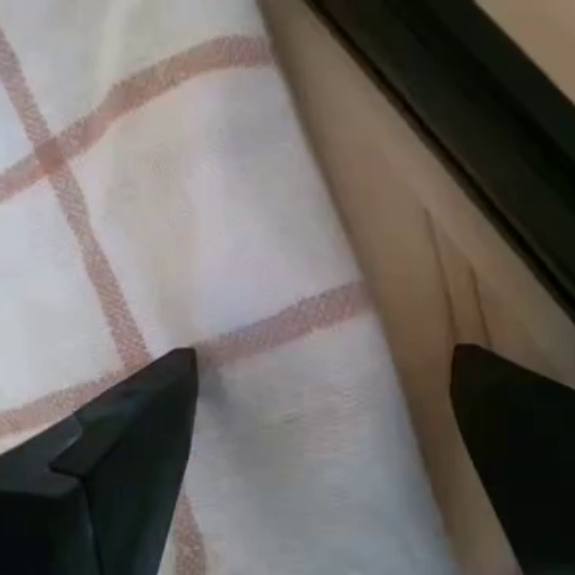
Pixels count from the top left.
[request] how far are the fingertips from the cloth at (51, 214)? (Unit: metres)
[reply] approx. 0.082 m
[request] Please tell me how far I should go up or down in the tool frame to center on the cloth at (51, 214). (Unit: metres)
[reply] up by 0.027 m
